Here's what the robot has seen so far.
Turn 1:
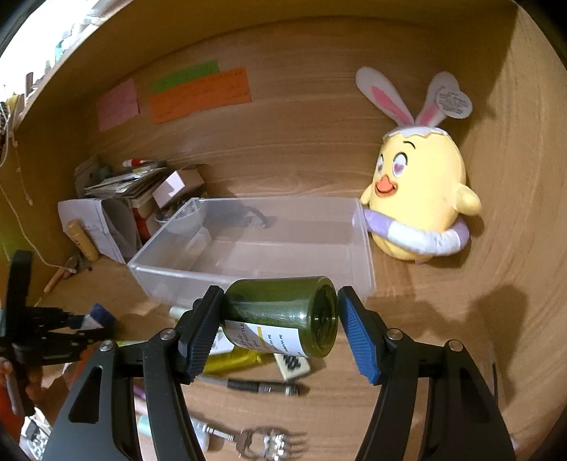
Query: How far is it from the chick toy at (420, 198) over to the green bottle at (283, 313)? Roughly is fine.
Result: 203 millimeters
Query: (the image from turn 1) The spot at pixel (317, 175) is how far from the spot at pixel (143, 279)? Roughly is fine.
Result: 310 millimeters
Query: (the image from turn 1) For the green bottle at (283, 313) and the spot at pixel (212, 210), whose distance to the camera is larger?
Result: the spot at pixel (212, 210)
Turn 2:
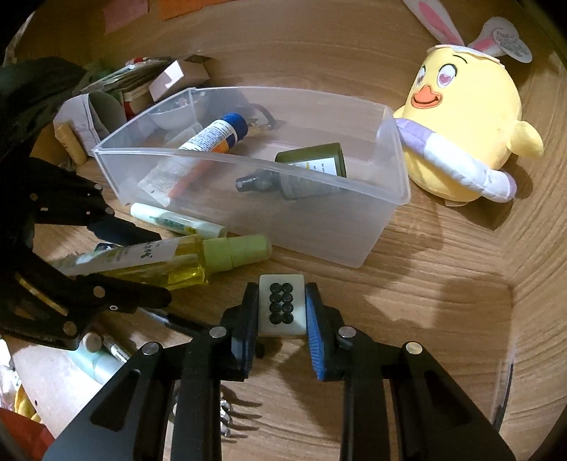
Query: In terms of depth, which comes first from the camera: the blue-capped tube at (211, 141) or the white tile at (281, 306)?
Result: the white tile
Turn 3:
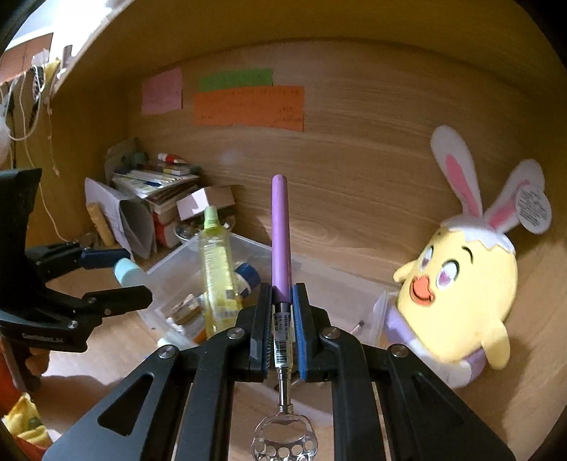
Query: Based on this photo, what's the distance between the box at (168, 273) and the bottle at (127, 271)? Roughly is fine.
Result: 100 millimeters
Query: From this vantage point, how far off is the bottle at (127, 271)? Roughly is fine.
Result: 153 millimeters
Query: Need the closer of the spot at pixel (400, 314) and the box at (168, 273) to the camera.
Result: the spot at pixel (400, 314)
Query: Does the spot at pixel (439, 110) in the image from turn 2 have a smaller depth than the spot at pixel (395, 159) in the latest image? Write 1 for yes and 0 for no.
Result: 1
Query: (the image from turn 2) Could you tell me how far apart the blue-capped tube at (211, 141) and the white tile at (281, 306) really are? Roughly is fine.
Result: 185 millimeters
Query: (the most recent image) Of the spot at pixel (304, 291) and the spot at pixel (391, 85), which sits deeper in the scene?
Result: the spot at pixel (391, 85)
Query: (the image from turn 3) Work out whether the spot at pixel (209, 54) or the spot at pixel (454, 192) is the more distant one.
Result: the spot at pixel (209, 54)
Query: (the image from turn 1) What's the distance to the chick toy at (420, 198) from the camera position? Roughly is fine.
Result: 207 millimeters
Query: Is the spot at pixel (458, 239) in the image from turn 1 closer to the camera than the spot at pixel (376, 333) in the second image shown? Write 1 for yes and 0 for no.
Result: 0
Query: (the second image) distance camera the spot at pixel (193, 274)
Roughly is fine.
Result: 125 millimeters
